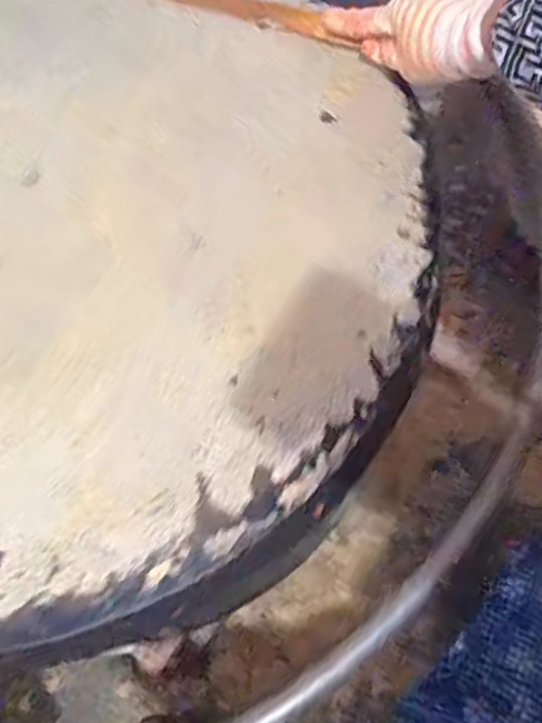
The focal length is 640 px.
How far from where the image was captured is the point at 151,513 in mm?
380

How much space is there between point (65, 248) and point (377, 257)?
0.749 ft

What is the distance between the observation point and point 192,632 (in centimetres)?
84.8

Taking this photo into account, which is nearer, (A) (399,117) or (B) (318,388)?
(B) (318,388)

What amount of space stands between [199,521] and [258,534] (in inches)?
1.38

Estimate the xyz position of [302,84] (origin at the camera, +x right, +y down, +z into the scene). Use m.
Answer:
(0.027, -0.233, 0.525)

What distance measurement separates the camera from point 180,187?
492mm

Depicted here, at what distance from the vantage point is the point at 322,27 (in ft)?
1.77

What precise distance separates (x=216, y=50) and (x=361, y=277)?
27.0 cm

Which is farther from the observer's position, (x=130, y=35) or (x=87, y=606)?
(x=130, y=35)

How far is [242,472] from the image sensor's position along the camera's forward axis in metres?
0.39

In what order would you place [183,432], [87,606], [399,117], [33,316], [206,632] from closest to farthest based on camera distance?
1. [87,606]
2. [183,432]
3. [33,316]
4. [399,117]
5. [206,632]

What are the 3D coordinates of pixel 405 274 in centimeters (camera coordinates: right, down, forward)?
(9.3, -6.0, 44.0)

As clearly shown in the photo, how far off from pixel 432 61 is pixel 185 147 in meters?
0.20

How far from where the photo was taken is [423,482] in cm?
92.2

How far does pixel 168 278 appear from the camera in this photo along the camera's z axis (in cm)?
45.2

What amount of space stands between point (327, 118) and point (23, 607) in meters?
0.41

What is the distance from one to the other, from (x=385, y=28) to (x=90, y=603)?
1.483 ft

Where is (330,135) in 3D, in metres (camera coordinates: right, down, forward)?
(0.047, -0.180, 0.499)

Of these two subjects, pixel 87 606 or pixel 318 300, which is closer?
pixel 87 606

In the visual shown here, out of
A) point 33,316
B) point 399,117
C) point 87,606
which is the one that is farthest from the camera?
point 399,117

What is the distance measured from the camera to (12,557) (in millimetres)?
371

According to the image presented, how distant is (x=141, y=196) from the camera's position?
0.49m
